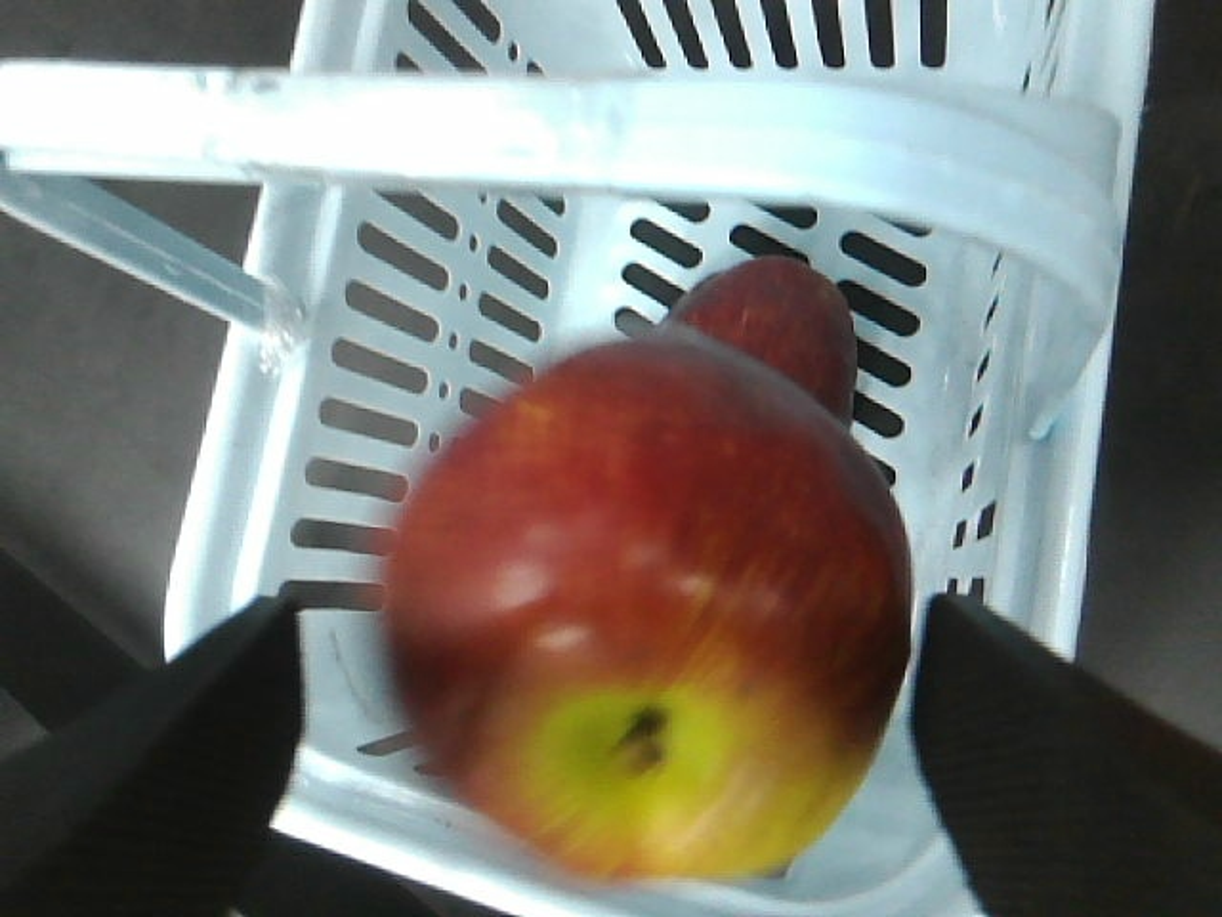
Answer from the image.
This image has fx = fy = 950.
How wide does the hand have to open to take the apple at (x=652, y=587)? Maybe 6.7 cm.
